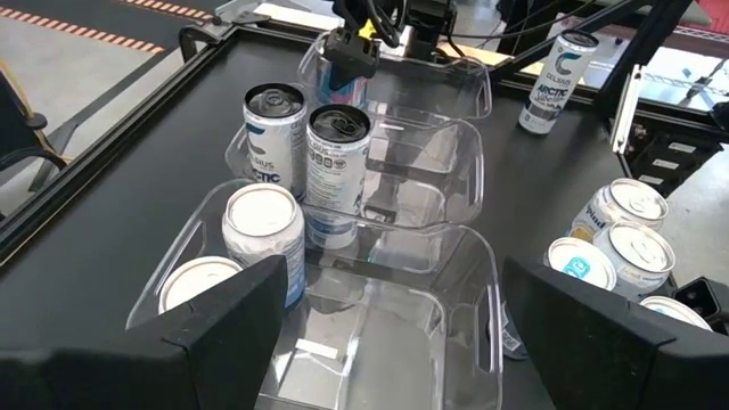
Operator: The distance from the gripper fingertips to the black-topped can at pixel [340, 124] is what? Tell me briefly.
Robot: Looks like 23.0 cm.
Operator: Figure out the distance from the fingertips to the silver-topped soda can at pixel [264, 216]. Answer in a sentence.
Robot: Distance is 20.1 cm.
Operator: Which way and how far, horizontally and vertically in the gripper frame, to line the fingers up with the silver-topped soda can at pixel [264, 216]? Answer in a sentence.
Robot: You'd move 9.1 cm to the left and 4.9 cm down.
